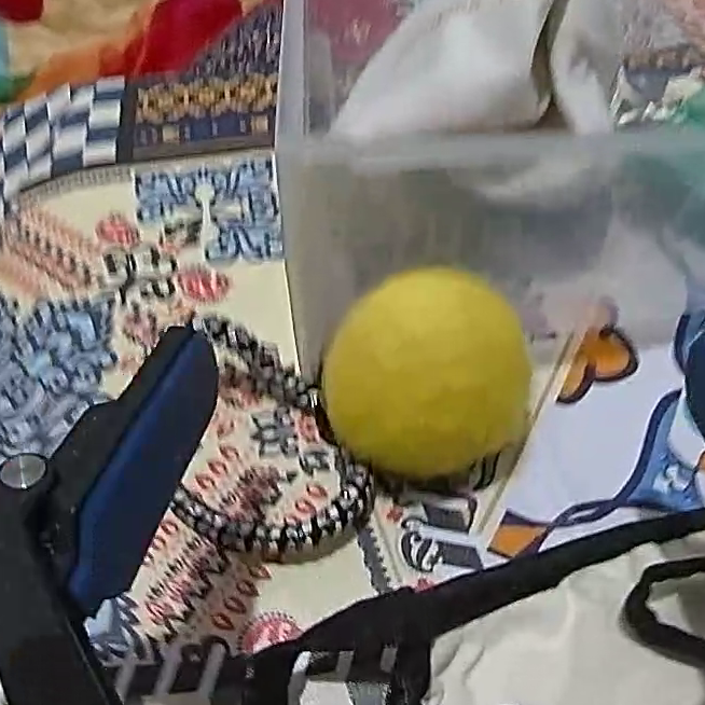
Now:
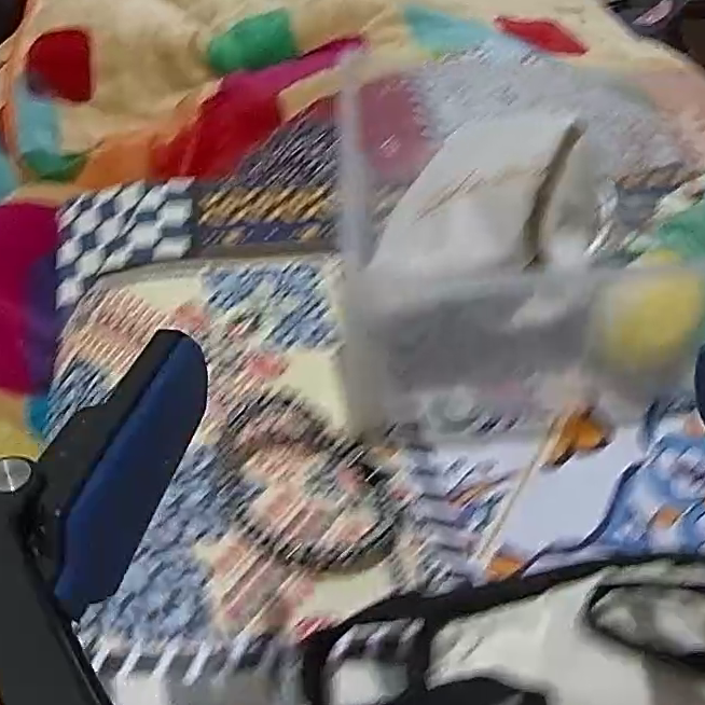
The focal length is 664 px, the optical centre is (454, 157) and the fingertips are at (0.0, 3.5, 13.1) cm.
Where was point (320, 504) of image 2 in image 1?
[269, 465]
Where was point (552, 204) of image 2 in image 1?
[562, 37]
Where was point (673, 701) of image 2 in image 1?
out of view
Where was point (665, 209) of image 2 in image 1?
[677, 91]
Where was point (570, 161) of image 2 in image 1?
out of view
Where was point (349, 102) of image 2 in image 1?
out of view
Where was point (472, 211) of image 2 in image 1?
[472, 29]
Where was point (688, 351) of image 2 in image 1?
out of view
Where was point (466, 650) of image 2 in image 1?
[467, 665]
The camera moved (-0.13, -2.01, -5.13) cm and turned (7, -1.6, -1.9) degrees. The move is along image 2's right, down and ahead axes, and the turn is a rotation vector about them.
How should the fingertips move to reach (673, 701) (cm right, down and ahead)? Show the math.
In image 1: out of view, so can't triangulate
Depth by eye ≈ 11.8 cm
Right of the camera ≈ 5.5 cm
Down from the camera ≈ 13.7 cm
From the fingertips = (right, down, depth) - fingertips = (5.5, 13.7, 11.8) - (0.0, 3.5, 13.1) = (5.5, 10.2, -1.3) cm
Is that point where the fingertips would close? no
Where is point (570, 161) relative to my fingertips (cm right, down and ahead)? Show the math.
In image 1: out of view, so can't triangulate
Depth by eye ≈ 23.5 cm
Right of the camera = (x - centre x) · depth / focal length = (570 - 454) · 23.5 / 664 = 4.1 cm
Down from the camera = (y - centre y) · depth / focal length = (161 - 157) · 23.5 / 664 = 0.1 cm
From the fingertips = (right, down, depth) - fingertips = (4.1, 0.1, 23.5) - (0.0, 3.5, 13.1) = (4.1, -3.4, 10.4) cm
Is that point where the fingertips would close? no
